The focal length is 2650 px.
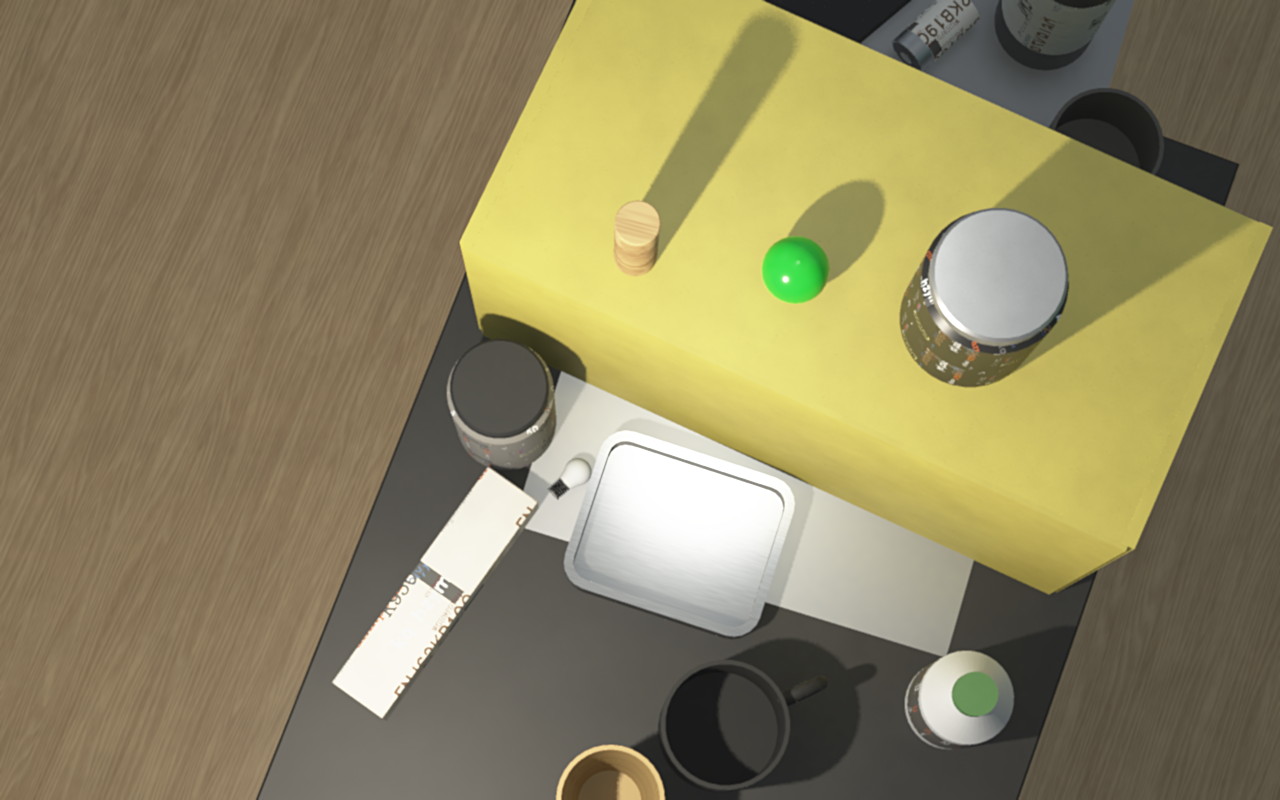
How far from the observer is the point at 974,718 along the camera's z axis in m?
1.80

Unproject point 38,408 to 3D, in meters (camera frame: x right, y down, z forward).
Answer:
(-0.624, 0.009, 2.753)

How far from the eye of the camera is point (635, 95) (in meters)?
1.70

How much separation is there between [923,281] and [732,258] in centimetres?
16.6

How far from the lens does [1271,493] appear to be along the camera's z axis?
2.76 metres

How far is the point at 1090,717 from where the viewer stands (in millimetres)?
2716

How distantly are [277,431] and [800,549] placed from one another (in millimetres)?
952

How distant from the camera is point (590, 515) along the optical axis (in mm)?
1941

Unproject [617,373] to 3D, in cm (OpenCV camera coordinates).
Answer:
(-1.6, -1.9, 186.4)

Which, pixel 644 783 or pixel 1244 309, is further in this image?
pixel 1244 309

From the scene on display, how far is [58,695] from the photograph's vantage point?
270.4 cm

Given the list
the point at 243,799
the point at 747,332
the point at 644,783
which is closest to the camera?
the point at 747,332

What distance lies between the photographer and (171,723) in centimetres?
270.1

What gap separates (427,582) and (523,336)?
189 millimetres

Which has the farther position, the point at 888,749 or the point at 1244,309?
the point at 1244,309

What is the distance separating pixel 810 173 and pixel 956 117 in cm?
10.1

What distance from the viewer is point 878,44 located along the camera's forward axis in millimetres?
2007

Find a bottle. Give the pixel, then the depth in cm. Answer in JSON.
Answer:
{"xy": [959, 700], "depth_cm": 178.6}
